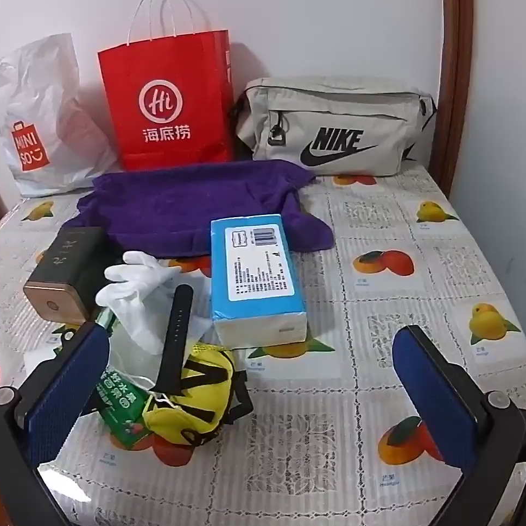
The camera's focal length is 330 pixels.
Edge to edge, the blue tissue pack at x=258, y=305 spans 8.6 cm.
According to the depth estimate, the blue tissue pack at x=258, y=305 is 31.0 cm from the camera.
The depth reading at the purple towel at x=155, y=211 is 54.7 cm.
